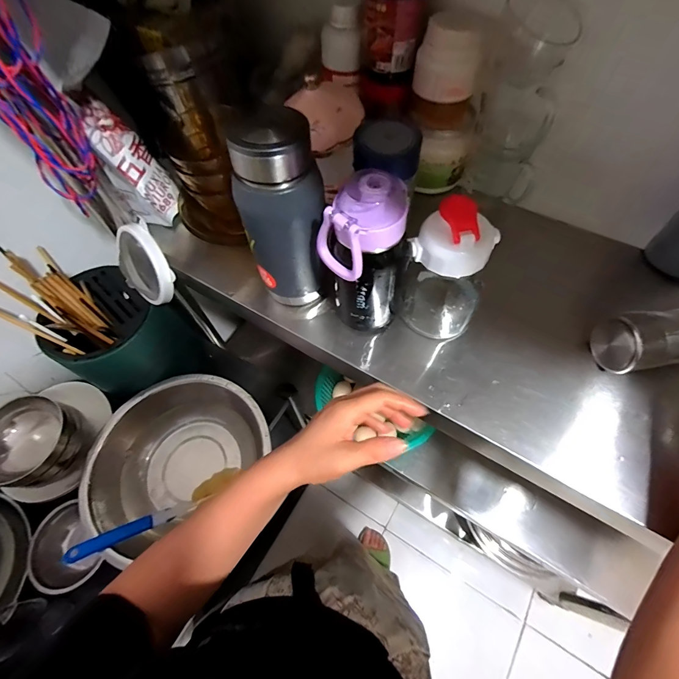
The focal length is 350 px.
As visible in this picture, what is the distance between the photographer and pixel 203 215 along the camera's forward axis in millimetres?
554

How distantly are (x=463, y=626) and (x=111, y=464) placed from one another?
4.020ft

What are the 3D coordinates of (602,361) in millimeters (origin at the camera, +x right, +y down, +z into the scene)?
(301, 25, 403)

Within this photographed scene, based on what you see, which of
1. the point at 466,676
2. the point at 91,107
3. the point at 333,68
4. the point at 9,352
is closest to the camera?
the point at 91,107

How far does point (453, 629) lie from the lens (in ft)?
3.869

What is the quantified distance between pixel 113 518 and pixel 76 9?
0.724 meters

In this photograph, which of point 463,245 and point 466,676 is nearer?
point 463,245

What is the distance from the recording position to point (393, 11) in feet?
1.396

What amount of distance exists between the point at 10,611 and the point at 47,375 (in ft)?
1.213

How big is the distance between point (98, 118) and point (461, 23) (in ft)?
1.561

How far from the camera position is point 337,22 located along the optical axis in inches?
19.34

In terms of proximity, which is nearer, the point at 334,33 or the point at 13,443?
the point at 334,33

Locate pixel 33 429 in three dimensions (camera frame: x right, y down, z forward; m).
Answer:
(-0.504, 0.148, 0.581)

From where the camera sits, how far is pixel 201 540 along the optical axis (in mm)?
333

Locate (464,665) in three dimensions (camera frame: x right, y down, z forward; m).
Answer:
(0.394, 1.024, 1.108)

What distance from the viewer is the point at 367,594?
48.2cm

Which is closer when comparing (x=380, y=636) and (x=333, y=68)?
(x=380, y=636)

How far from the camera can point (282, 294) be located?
0.460 meters

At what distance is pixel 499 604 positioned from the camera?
3.780ft

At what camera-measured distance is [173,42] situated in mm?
470

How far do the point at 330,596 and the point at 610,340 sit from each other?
0.451 metres

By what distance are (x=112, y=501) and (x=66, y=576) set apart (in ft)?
0.367

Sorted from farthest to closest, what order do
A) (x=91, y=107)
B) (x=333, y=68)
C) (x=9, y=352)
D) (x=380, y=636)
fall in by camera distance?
(x=9, y=352)
(x=333, y=68)
(x=91, y=107)
(x=380, y=636)
